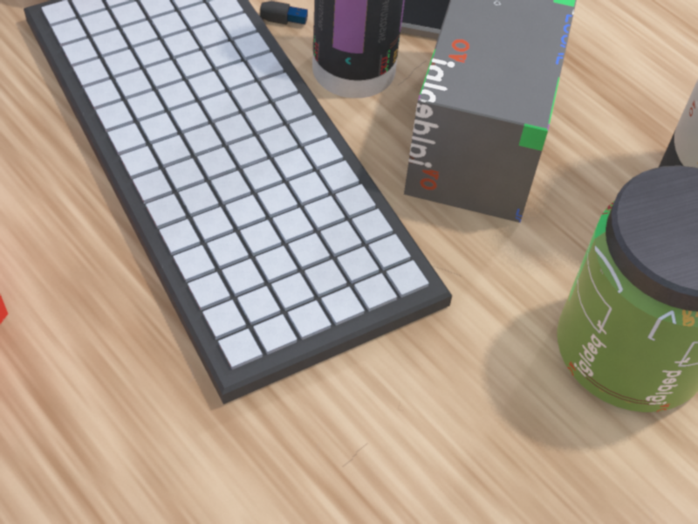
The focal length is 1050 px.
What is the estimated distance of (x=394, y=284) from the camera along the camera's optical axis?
54.1 centimetres

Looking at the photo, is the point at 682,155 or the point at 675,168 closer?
the point at 675,168

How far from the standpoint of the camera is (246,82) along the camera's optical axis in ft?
2.031

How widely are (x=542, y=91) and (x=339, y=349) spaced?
16.9 centimetres

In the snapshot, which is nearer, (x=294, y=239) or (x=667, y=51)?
(x=294, y=239)

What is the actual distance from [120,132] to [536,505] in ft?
0.991

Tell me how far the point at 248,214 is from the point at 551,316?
17.0cm

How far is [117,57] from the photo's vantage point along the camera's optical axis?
2.050 feet

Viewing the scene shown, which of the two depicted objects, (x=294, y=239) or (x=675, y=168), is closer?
(x=675, y=168)

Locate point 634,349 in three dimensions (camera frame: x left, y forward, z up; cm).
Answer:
(-13.0, 47.8, -4.0)

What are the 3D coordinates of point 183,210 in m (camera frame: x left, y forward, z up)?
(0.089, 0.565, 0.028)

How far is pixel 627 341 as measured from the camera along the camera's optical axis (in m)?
0.477

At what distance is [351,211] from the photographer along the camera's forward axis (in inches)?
22.31

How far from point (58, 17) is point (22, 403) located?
255 mm

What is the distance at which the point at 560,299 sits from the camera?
561 millimetres

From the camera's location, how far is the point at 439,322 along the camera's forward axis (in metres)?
0.549

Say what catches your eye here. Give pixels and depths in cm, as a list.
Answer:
- plug [283, 13]: 66.4 cm
- keyboard [236, 184]: 57.3 cm
- box [488, 104]: 53.5 cm

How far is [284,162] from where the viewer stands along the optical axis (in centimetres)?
58.5
